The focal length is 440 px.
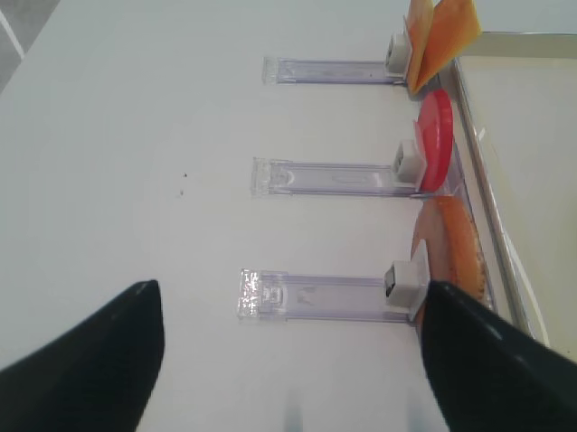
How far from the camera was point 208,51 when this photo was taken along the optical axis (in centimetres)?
50.6

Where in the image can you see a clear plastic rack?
(310, 295)

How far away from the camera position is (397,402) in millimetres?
296

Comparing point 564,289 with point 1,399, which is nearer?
point 1,399

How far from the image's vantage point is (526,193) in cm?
38.9

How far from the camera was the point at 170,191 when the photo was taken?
1.294 feet

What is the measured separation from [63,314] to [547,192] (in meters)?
0.405

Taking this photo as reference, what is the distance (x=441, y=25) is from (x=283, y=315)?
1.038 ft

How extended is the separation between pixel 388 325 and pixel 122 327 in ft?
0.849

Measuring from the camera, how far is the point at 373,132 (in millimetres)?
431

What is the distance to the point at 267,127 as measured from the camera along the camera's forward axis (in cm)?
43.8

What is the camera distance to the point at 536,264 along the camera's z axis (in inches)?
13.88

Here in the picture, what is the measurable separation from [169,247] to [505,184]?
11.65 inches

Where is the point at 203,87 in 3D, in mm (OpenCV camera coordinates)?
(-91, -139, 473)

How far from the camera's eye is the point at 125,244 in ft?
1.194

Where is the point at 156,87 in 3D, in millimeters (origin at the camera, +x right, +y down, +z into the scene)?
(-142, -139, 474)

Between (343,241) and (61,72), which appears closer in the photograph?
(343,241)

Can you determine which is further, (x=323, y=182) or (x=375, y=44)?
(x=375, y=44)
